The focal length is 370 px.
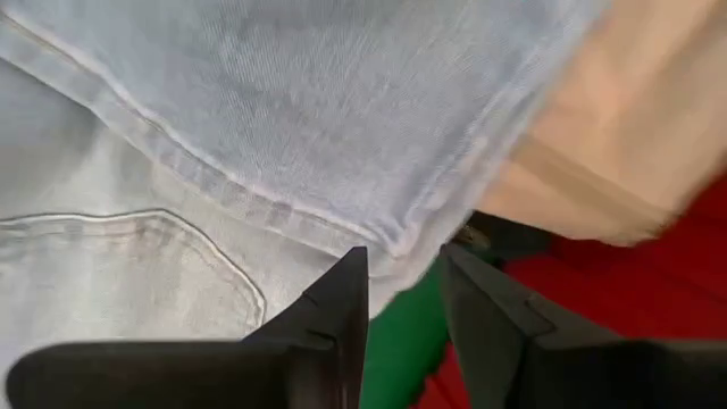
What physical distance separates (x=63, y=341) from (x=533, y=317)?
180mm

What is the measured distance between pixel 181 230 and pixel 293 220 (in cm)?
4.6

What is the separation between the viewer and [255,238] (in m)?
0.162

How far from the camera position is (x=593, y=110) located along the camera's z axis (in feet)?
0.487

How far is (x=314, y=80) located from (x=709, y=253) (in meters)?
0.201

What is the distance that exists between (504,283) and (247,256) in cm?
12.1

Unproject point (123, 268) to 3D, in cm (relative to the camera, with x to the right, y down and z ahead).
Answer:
(-9.8, 2.5, 14.9)

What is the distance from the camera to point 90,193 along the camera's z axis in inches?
5.21

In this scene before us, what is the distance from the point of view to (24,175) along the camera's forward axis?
12.2 centimetres

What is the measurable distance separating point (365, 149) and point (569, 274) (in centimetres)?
16.9

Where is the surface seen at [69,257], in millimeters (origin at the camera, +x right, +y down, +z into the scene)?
(-112, 20, 139)

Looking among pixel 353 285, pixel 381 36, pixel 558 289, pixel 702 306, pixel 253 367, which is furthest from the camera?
pixel 558 289

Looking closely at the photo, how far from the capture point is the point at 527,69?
0.135 m

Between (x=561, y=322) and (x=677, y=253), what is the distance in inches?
6.98

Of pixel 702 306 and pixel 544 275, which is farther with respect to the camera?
pixel 544 275

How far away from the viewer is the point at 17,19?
0.361 ft

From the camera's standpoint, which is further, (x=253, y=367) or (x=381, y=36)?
(x=381, y=36)

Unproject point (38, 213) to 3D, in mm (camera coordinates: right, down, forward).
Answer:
(-115, 2, 129)

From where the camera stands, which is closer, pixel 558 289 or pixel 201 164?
pixel 201 164

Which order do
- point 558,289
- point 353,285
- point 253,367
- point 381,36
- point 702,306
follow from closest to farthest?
point 253,367, point 353,285, point 381,36, point 702,306, point 558,289

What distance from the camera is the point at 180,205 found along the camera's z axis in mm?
145

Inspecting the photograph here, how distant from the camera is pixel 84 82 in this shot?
0.120 m

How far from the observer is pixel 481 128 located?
145 mm
